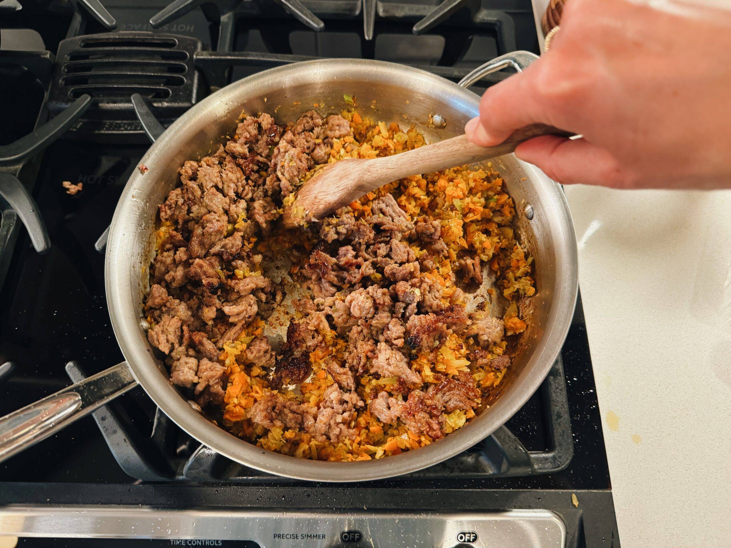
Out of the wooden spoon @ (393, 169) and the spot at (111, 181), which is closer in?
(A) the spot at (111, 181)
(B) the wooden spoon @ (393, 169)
B

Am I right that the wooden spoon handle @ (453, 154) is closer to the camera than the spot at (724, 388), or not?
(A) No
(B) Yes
B

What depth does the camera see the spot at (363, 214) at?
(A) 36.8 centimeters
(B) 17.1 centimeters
A

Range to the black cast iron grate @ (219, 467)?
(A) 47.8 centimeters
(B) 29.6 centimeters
B

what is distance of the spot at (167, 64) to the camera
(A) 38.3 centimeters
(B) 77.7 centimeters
A

